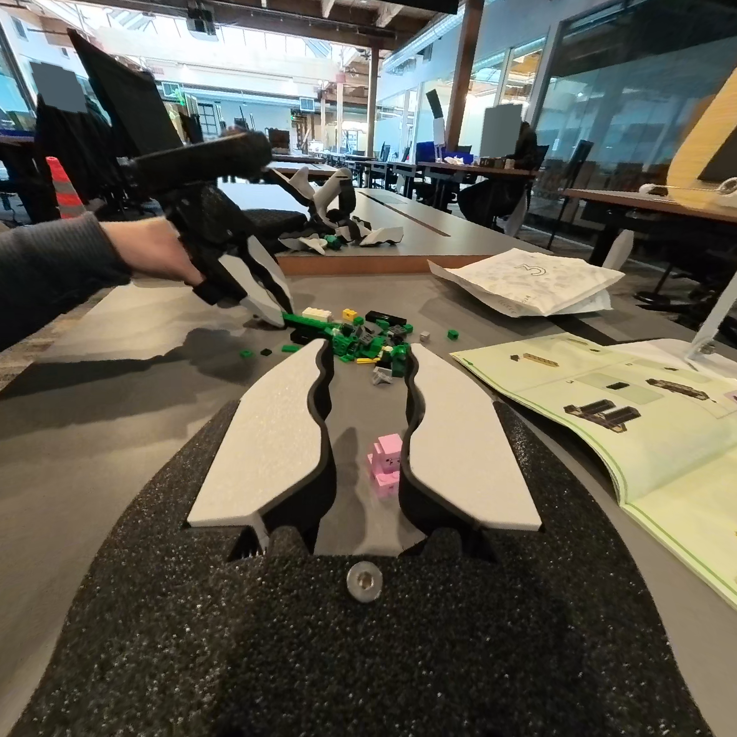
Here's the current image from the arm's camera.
| 3D distance between the spot at column 59, row 429 and the spot at column 132, row 527 | 23.3 cm |
| less depth (the spot at column 635, row 546 vs the spot at column 282, row 150) | the spot at column 635, row 546 |
| sensor-to-spot at column 519, row 83 distance | 495.7 cm |
| lens-to-spot at column 59, row 429 distance | 21.8 cm |
| camera range to the spot at column 472, row 480 | 7.0 cm |
| true distance the spot at column 519, row 83 to the spot at column 544, row 111 | 91.6 cm |
| estimated 3D distance, the spot at column 472, row 480 to the spot at column 282, row 150 | 509.5 cm |
| the spot at column 132, row 527 camera depth | 6.0 cm |
